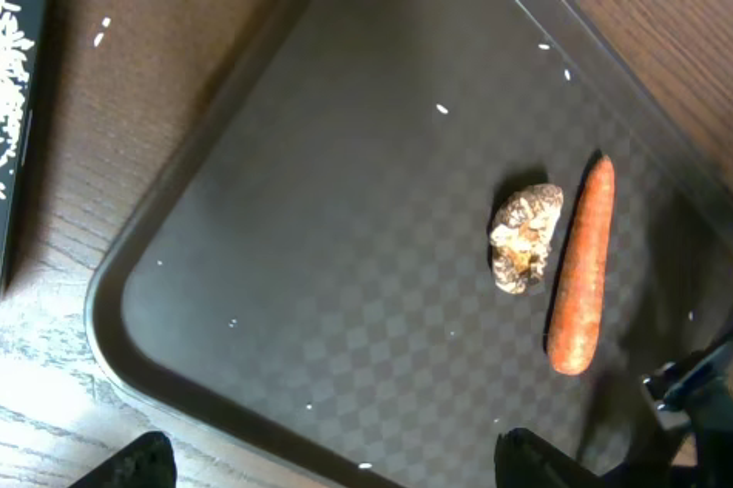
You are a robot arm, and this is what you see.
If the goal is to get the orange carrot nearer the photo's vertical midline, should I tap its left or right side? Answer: right
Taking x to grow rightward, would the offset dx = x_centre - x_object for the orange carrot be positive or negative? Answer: negative
